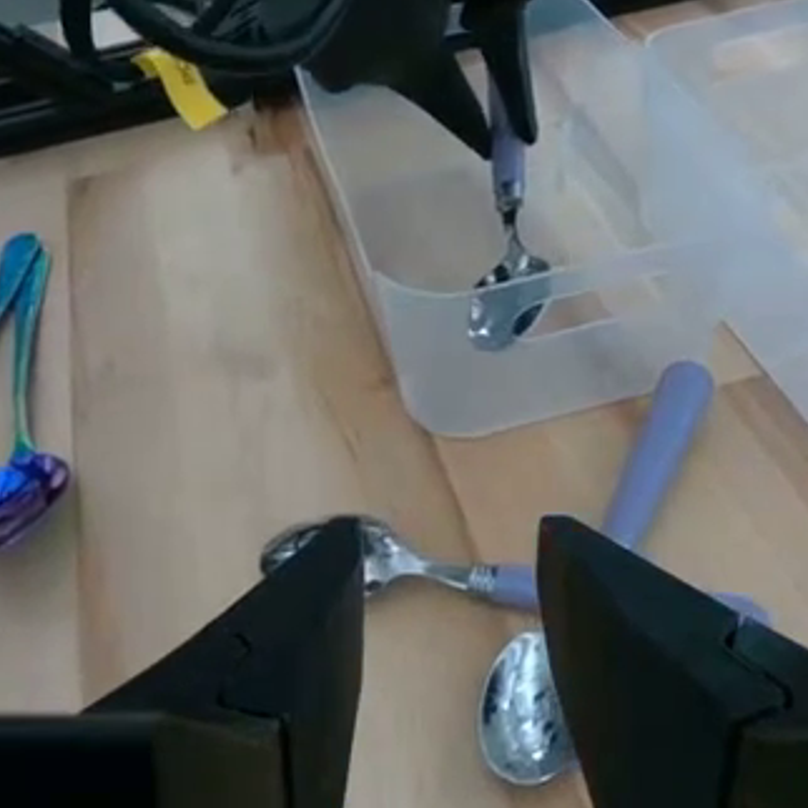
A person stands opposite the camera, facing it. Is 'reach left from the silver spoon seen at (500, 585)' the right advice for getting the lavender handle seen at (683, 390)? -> yes
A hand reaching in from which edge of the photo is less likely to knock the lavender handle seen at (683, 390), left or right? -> left
